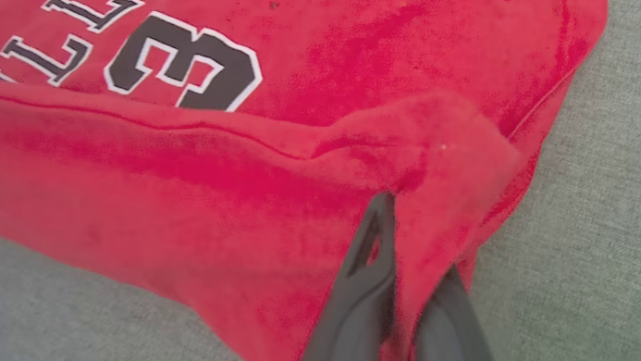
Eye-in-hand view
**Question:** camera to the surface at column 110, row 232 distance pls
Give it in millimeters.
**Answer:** About 167 mm.

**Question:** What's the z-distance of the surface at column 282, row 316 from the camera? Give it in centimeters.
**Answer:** About 14.7 cm.

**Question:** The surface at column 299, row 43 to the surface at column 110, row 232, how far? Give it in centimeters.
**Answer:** About 10.1 cm.

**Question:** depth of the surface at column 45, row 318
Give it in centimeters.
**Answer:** About 20.9 cm.

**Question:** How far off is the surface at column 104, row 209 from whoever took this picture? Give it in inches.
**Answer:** About 6.5 in.

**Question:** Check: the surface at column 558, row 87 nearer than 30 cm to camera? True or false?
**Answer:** True.

